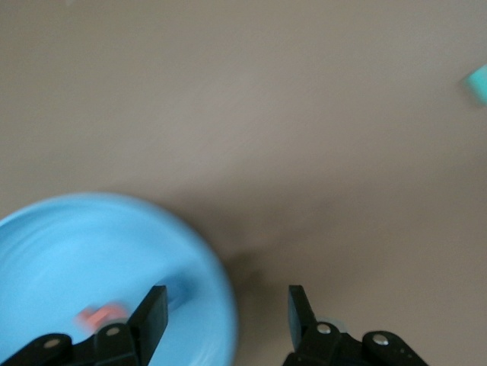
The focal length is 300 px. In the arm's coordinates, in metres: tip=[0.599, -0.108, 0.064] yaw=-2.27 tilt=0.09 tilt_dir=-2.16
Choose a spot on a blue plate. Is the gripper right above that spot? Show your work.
Blue plate: at (77, 252)
Spot straight below the gripper: (224, 257)
Offset right in the image ≈ -0.110 m
Offset up in the image ≈ 0.011 m
Image right, in the arm's axes = (cos(yaw), sin(yaw)) = (cos(-2.27), sin(-2.27)) = (-0.644, -0.765)
Image up, in the arm's axes = (-sin(yaw), cos(yaw)) = (0.765, -0.644)
Move = offset right × image right + offset up × image up = -0.110 × (-0.644, -0.765) + 0.011 × (0.765, -0.644) = (0.079, 0.077) m
Goal = tip + move = (0.599, -0.108) + (0.079, 0.077) = (0.678, -0.031) m
Length of the move = √(0.079² + 0.077²) = 0.110 m
Lined up (within 0.02 m)? 0.110 ≥ 0.02, so no
